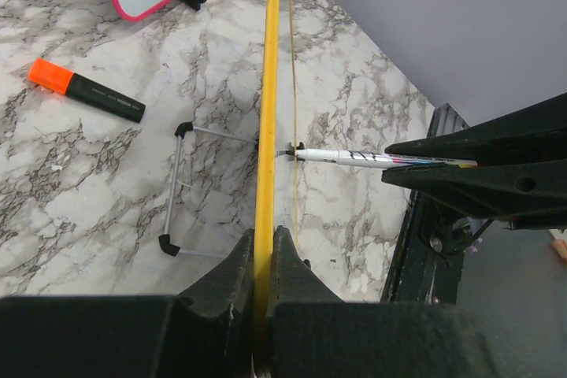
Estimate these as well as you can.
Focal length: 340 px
Question: If the yellow strip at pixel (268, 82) slides left in the image, does the sideways gap between it and the orange cap at pixel (49, 75) get smaller?
Answer: yes

Question: Project the centers of the yellow strip and the orange cap at pixel (49, 75) onto the image's horizontal axis. Which end of the resulting interval, left or right, comes from the orange cap at pixel (49, 75)?
Answer: left

Question: Would it be a mistake to say the yellow strip is farther from the camera than the orange cap at pixel (49, 75)?
Answer: yes

